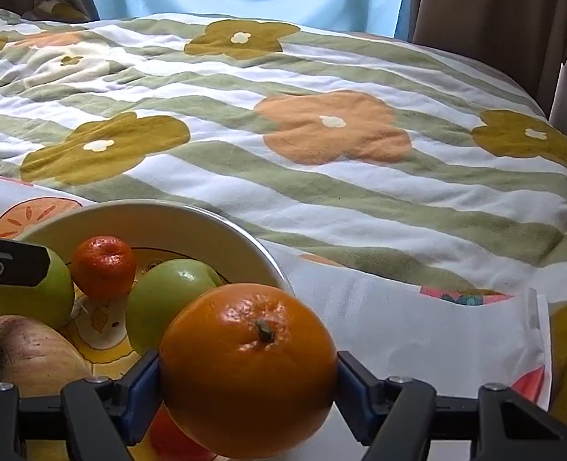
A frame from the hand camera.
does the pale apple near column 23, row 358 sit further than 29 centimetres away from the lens No.
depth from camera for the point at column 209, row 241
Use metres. Roughly 0.260 metres.
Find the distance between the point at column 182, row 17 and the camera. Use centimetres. About 116.0 centimetres.
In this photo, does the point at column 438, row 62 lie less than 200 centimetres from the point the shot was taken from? Yes.
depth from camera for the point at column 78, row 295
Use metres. Around 0.245 metres.
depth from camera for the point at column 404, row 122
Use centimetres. Roughly 78.1 centimetres from the viewpoint.
